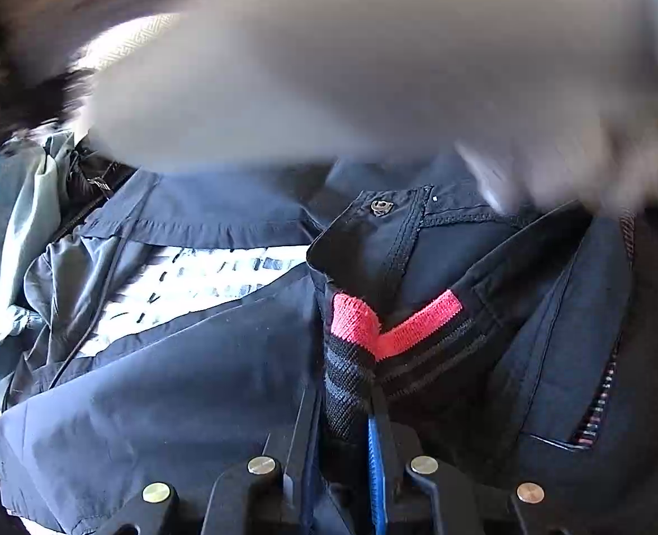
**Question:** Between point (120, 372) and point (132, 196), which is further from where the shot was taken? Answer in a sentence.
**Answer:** The farther one is point (132, 196).

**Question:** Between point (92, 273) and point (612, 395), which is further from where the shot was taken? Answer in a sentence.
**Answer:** The farther one is point (92, 273).

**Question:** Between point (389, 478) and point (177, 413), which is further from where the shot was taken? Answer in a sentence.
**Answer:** The farther one is point (177, 413).

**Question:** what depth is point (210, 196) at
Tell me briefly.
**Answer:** About 11.2 inches from the camera.

